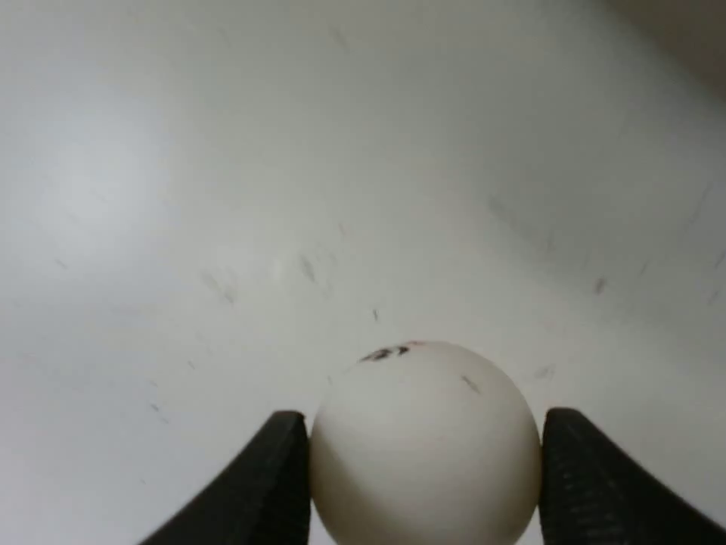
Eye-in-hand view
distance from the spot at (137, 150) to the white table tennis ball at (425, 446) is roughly 14 cm
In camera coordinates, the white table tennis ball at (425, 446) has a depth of 10 cm.
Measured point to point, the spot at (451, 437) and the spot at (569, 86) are 11 cm apart.
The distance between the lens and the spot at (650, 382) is 17 cm.
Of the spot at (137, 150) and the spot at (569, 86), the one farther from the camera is the spot at (137, 150).
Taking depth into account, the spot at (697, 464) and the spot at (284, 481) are 12 cm apart.
